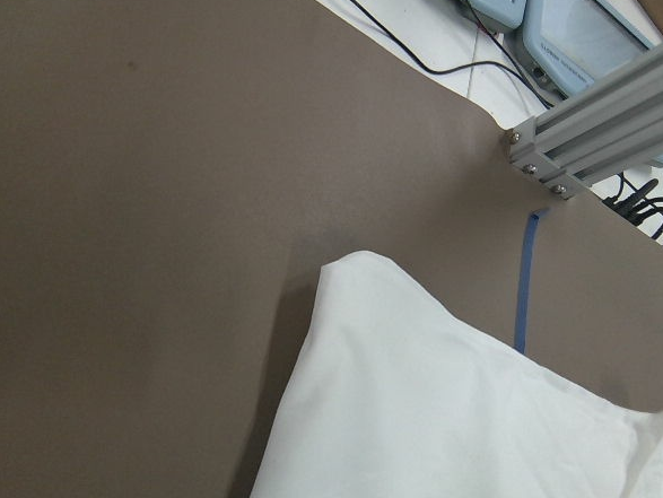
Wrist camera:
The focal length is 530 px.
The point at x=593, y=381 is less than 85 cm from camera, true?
yes
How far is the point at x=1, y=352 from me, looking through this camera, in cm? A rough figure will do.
20 cm
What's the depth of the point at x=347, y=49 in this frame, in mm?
344 mm
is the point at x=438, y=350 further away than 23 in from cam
no
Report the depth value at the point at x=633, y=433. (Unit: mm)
371 mm
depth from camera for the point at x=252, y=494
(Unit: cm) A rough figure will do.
22 cm
